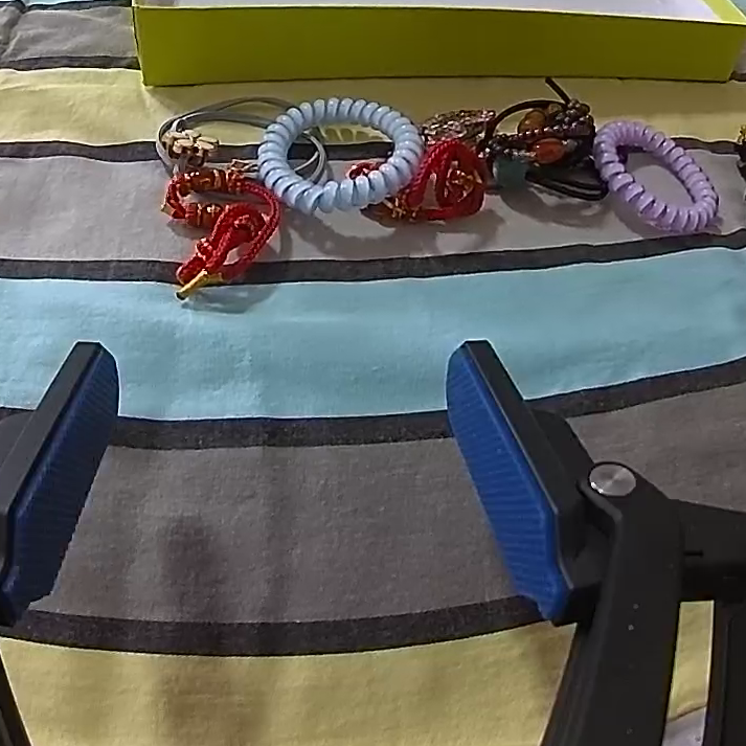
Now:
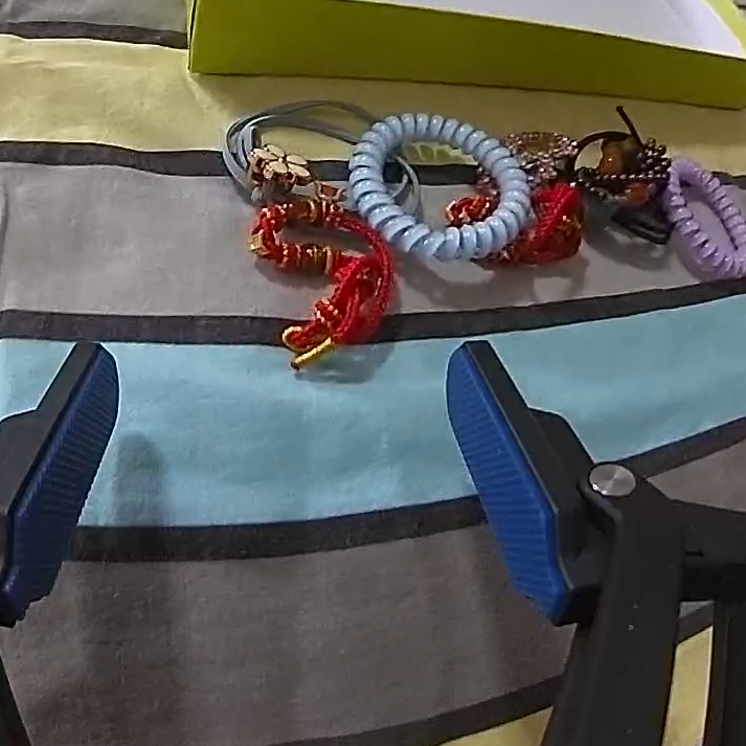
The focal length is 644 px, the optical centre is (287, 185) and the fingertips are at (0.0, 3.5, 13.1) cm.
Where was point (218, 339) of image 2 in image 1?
[124, 277]
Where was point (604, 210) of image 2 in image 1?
[515, 168]
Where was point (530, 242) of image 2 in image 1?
[423, 196]
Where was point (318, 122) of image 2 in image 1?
[246, 116]
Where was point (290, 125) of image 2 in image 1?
[221, 119]
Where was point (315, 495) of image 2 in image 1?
[179, 400]
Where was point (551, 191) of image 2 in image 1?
[442, 149]
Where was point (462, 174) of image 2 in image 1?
[380, 150]
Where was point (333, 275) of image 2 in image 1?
[217, 223]
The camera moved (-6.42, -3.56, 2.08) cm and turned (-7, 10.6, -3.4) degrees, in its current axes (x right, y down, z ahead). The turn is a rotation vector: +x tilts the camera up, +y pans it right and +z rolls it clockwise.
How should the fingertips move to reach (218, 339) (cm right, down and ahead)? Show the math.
In image 1: (124, 277)
Lens distortion: small
With the camera's turn undone = (124, 277) rotated by (7, -10.6, 3.4) degrees = (-12, 187)
Disparity in x = -12 - 218 = -230 px
Pixels from centre = -12 - 287 = -299 px
Depth = (focal length × move right - pixels from centre × move ahead) / disparity = (644 × (-6.42) - (-299) × 2.08) / (-230) = (-4134.48 - (-621.92)) / (-230) = -3512.56 / (-230) = 15.3 cm
Right of the camera = (x - centre x) × depth / focal length = (218 - 287) × 15.3 / 644 = -1.6 cm
Down from the camera = (y - centre y) × depth / focal length = (339 - 185) × 15.3 / 644 = 3.7 cm
From the fingertips = (right, down, depth) - fingertips = (-1.6, 3.7, 15.3) - (0.0, 3.5, 13.1) = (-1.6, 0.2, 2.2) cm
Between the fingers? no
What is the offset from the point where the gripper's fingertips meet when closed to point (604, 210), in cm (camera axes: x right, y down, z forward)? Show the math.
In image 1: (515, 168)
Lens distortion: too large to triangulate
Depth ≈ 18.9 cm
Right of the camera ≈ 10.2 cm
Down from the camera ≈ 0.8 cm
From the fingertips = (right, down, depth) - fingertips = (10.2, 0.8, 18.9) - (0.0, 3.5, 13.1) = (10.2, -2.7, 5.8) cm
Between the fingers? no
